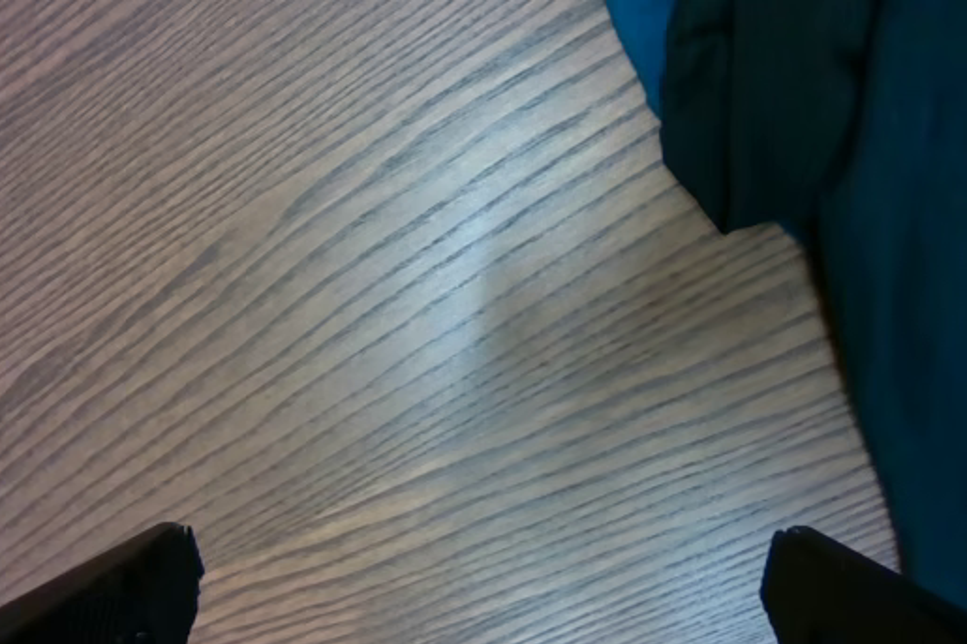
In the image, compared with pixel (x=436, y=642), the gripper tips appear higher.
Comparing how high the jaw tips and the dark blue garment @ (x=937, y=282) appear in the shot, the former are lower.
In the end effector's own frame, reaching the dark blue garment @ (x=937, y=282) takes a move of 0.145 meters right, 0.007 meters up and 0.111 meters forward.
